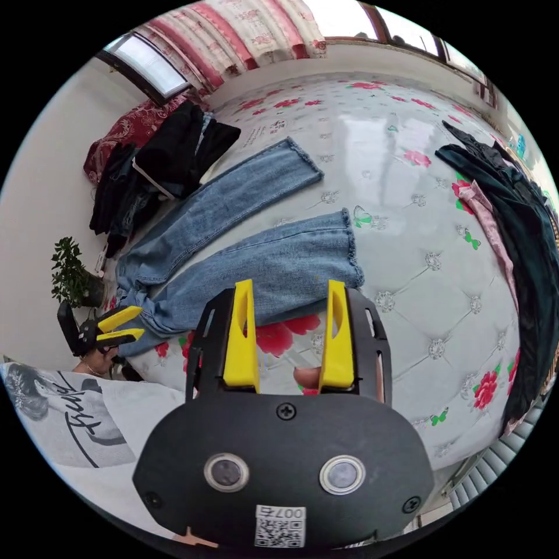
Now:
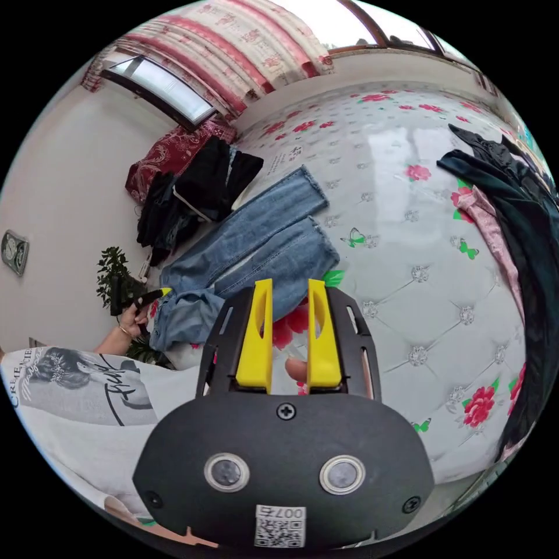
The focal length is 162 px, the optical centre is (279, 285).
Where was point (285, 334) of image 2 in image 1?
[282, 336]
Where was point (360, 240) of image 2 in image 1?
[366, 219]
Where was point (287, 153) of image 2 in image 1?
[267, 126]
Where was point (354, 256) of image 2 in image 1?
[362, 238]
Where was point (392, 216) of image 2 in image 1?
[397, 197]
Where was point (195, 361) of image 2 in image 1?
[165, 372]
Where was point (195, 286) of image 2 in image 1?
[156, 275]
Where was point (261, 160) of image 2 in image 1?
[238, 130]
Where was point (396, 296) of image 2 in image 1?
[412, 285]
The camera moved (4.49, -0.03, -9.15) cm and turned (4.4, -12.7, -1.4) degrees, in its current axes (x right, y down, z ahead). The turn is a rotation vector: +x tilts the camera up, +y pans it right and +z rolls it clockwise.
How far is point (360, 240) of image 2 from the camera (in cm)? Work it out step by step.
In image 1: (366, 219)
Lens distortion: too large to triangulate
Depth ≈ 32.5 cm
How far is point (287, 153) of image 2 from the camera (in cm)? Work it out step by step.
In image 1: (267, 126)
Lens distortion: too large to triangulate
Depth ≈ 64.1 cm
